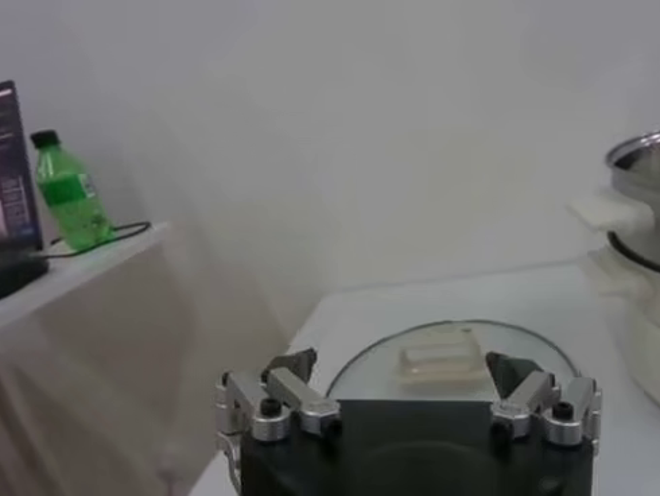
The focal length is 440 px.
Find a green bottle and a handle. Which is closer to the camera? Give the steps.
Green bottle: at (63, 179), depth ≈ 59.8 cm
Handle: at (608, 210), depth ≈ 35.5 cm
Compare the depths: 35.5 < 59.8
Closer to the camera: handle
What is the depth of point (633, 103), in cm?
61.3
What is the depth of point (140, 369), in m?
1.005
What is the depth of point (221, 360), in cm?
94.6
